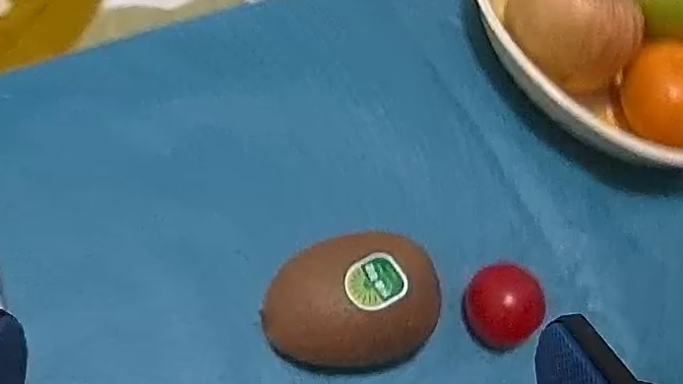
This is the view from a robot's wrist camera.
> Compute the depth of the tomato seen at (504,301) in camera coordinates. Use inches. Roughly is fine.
It's 8 inches away.
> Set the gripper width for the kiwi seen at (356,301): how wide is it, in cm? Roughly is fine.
It measures about 6 centimeters.
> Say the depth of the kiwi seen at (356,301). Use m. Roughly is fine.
The camera is 0.19 meters from the kiwi seen at (356,301).
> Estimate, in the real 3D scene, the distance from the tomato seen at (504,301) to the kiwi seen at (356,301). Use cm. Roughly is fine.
6 centimeters
